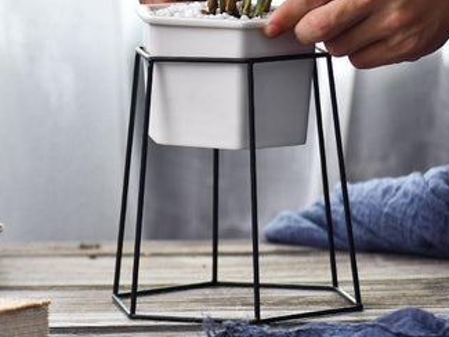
(1) Looking at the picture, what's the actual width of the white ceramic planter (meters)? Tell me briefly.
Solution: It's about 0.12 m across.
(2) Please work out how wide the black metal plant stand is. Answer in meters. Tell me briefly.
Solution: Just about 0.16 m.
(3) Length of the straight line joining the white ceramic planter near x=224, y=83 and the black metal plant stand near x=214, y=279 (meters)? Tell me briefly.
Solution: Around 0.22 m.
(4) What's the distance from my viewpoint to the black metal plant stand (meters)? Tell me briefly.
Solution: Depth: 1.29 m.
